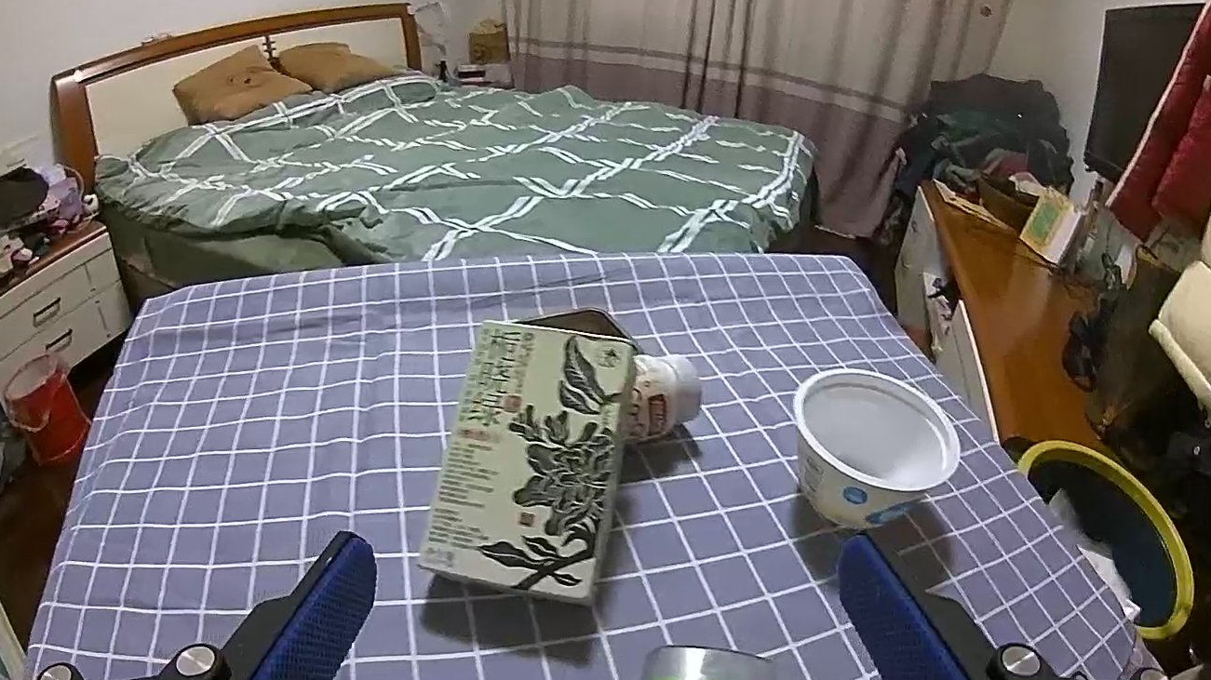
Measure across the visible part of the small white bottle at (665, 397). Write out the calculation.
Actual span ≈ 4.4 cm
Edges: (664, 436), (668, 355)
Span in the image = sqrt((668 - 664)^2 + (436 - 355)^2) = 81 px
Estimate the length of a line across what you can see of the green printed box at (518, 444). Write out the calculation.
Actual span ≈ 7.5 cm
Edges: (450, 430), (620, 467)
Span in the image = sqrt((620 - 450)^2 + (467 - 430)^2) = 174 px
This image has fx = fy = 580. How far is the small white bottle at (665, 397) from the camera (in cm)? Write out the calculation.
Depth = focal length * actual span / span in the image = 580 * 4.4 / 81 = 31.5 cm
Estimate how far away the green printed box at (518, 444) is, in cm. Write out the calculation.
Depth = focal length * actual span / span in the image = 580 * 7.5 / 174 = 25.0 cm
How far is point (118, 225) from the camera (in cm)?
124.9
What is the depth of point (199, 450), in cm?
28.3
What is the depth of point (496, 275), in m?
0.43
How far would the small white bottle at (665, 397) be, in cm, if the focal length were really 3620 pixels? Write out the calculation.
Depth = focal length * actual span / span in the image = 3620 * 4.4 / 81 = 196.6 cm
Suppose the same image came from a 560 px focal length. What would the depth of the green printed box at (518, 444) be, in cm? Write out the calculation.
Depth = focal length * actual span / span in the image = 560 * 7.5 / 174 = 24.1 cm
